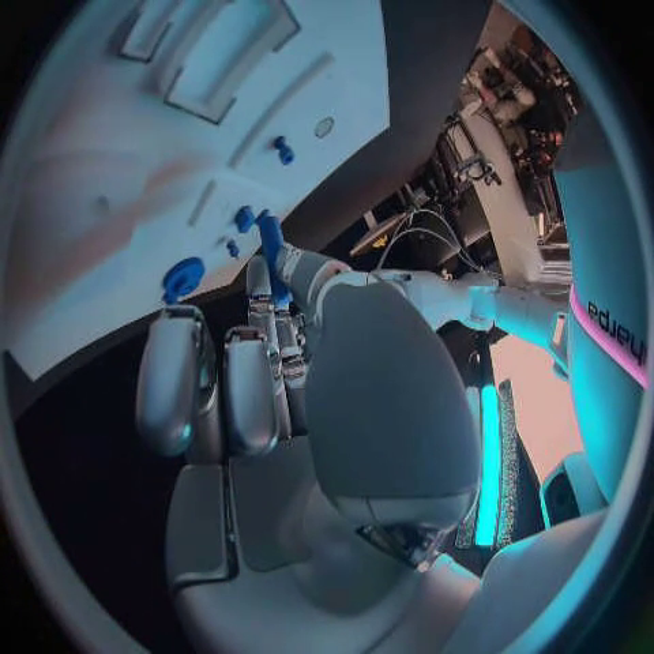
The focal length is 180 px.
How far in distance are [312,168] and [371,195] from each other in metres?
0.312

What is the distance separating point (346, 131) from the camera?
172 mm

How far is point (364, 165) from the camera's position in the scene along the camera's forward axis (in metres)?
0.281

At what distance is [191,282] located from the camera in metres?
0.215

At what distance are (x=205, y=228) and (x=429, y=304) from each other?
377 millimetres

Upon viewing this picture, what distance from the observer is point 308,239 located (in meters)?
0.474

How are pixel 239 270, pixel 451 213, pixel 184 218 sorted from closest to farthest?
1. pixel 184 218
2. pixel 239 270
3. pixel 451 213

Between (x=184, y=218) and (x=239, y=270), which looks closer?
(x=184, y=218)

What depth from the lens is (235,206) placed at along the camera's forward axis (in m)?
0.178

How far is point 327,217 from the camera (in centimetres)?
41.7

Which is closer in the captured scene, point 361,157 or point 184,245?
point 184,245

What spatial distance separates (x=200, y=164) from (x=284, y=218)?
0.190 meters

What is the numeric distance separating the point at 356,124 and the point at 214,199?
0.177 m

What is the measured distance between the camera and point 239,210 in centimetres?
18.7

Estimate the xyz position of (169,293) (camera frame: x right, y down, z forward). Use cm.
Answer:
(-21.1, -3.6, 19.7)

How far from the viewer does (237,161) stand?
128 millimetres

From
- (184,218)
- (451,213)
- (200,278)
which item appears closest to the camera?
(184,218)

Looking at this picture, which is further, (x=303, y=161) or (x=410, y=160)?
(x=410, y=160)

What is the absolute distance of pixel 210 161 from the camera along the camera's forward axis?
0.110 m

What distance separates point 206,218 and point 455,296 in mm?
457

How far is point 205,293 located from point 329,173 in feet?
0.937

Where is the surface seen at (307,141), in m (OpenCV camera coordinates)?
(-0.017, -0.153, 0.153)

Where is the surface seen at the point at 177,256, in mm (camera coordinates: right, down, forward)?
(-175, -66, 173)
